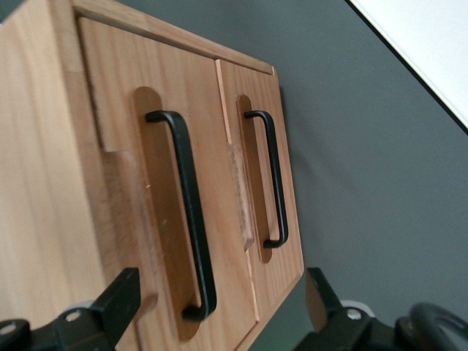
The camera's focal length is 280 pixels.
**Question:** In order to align with the black handle located at column 194, row 312, should the arm translate left or right? Tell me briefly.
**Answer:** Looks like left.

**Question:** After a 4 cm push forward along its pointing axis, is the end effector still shy of the black handle located at column 194, row 312? (Y/N)
**Answer:** Y.

